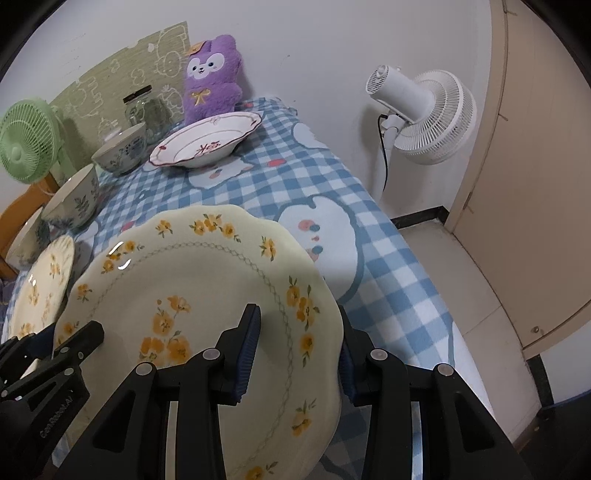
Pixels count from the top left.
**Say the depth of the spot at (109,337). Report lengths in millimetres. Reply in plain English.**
Depth: 121 mm.

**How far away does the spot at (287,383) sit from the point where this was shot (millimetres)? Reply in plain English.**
The depth is 94 mm.

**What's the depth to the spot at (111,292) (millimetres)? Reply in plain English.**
Around 138 mm.

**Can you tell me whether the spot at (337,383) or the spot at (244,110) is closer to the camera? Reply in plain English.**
The spot at (337,383) is the nearer one.

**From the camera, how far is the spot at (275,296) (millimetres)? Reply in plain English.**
About 124 mm.

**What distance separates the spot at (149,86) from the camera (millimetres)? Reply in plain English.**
Maybe 316 mm.

